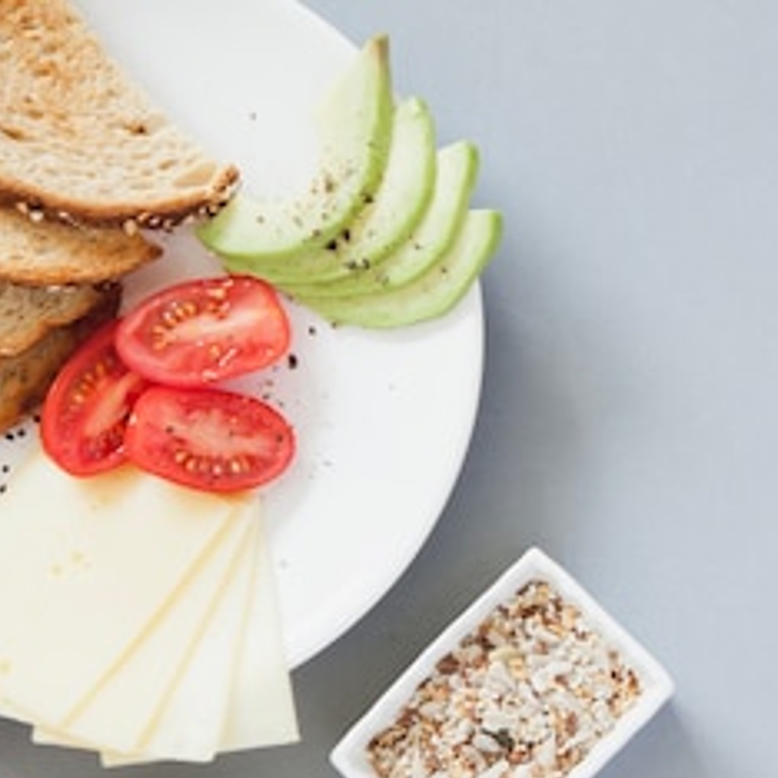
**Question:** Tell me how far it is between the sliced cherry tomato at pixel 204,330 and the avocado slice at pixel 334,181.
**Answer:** 5.4 centimetres

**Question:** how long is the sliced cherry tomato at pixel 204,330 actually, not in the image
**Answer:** 4.7 centimetres

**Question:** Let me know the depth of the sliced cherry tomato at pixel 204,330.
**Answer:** 82.3 centimetres

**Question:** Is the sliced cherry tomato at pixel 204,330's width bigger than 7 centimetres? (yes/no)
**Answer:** No

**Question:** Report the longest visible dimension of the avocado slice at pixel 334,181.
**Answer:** 6.8 centimetres

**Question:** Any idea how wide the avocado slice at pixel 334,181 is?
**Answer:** 2.6 centimetres

